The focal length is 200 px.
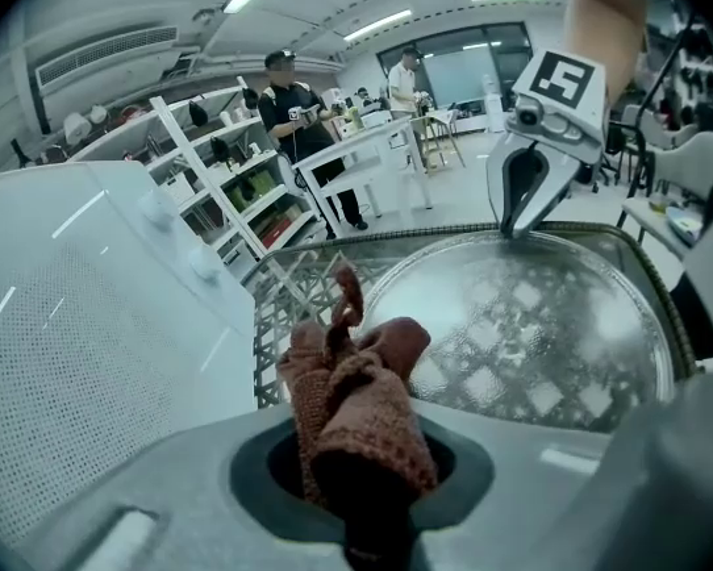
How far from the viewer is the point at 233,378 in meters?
0.14

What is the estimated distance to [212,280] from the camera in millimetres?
192

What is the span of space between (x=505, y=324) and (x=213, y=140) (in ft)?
7.36

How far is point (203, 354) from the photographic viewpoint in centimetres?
12.3

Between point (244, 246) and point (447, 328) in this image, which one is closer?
point (447, 328)

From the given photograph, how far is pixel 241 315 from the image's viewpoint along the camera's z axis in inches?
8.40

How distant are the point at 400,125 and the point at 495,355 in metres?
1.36

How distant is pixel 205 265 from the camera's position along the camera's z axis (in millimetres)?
180

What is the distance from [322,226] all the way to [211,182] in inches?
50.61

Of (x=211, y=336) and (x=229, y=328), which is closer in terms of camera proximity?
(x=211, y=336)

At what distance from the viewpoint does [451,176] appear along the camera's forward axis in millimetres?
2074

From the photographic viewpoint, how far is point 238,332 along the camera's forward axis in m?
0.19

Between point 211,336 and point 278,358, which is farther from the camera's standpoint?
point 278,358

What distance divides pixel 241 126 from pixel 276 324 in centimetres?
235.6

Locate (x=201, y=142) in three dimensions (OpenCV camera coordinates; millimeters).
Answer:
(-1320, -1248, 1242)

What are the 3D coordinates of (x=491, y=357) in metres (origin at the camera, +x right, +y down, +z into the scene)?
(0.095, 0.049, 0.117)

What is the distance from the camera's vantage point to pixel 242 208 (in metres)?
1.87

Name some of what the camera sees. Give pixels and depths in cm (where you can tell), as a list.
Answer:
- cloth (358, 388)
- plate (529, 336): 11.5 cm
